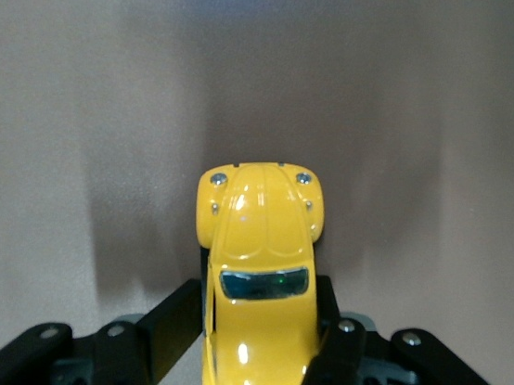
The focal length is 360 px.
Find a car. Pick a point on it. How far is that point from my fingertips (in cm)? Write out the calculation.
Where the fingertips would meet: at (258, 294), depth ≈ 16.4 cm
Car: at (258, 209), depth ≈ 12.6 cm
Ahead = object depth - fingertip depth = 12.6 - 16.4 = -3.8 cm
Right of the fingertips ≈ 0.2 cm
Down from the fingertips ≈ -4.4 cm
Distance = √(ahead² + right² + down²) = √((-3.8)² + 0.2² + (-4.4)²) = 5.8 cm
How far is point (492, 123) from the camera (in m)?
0.158
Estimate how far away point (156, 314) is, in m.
0.123
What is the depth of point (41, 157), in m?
0.133
